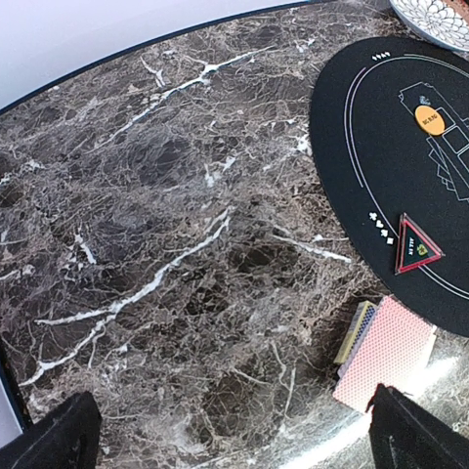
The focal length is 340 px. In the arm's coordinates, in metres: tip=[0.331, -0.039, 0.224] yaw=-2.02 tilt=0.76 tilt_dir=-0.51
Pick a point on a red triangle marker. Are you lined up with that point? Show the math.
Red triangle marker: pixel (418, 249)
Going straight down, the gripper lands at: (222, 371)
Gap right in the image ~ 0.217 m
Gap up in the image ~ 0.111 m
Image right, in the arm's axes = (cos(yaw), sin(yaw)) = (cos(-2.02), sin(-2.02)) = (-0.434, -0.901)
Image up, in the arm's axes = (-sin(yaw), cos(yaw)) = (0.901, -0.434)
Move = gap right * image right + gap up * image up = 0.217 * (-0.434, -0.901) + 0.111 * (0.901, -0.434) = (0.006, -0.244) m
Goal = tip + move = (0.331, -0.039) + (0.006, -0.244) = (0.337, -0.283) m
Distance to move = sqrt(0.006**2 + (-0.244)**2) = 0.244 m
Lined up (within 0.02 m)? 0.244 >= 0.02, so no
